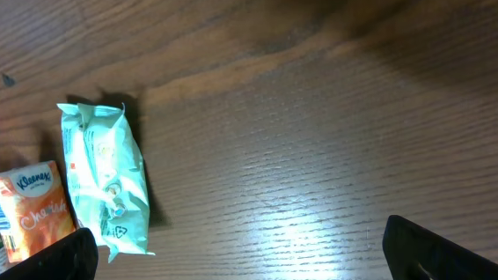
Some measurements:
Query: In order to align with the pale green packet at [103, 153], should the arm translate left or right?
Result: left
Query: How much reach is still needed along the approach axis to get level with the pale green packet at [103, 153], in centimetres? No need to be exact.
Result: 12 cm
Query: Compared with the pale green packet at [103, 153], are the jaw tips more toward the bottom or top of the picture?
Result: bottom
